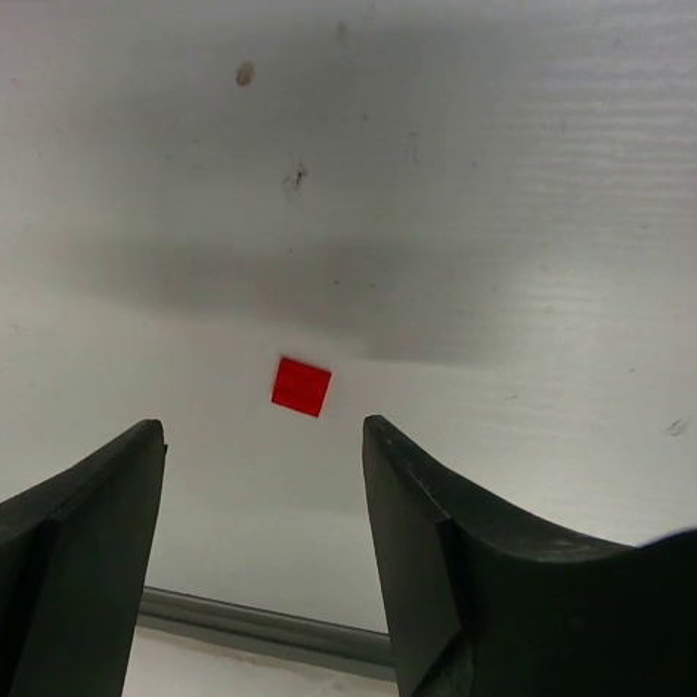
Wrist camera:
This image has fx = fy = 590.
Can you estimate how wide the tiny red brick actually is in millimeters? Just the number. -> 17
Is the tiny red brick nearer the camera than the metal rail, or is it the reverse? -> tiny red brick
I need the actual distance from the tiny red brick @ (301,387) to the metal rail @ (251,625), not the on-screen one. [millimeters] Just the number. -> 135
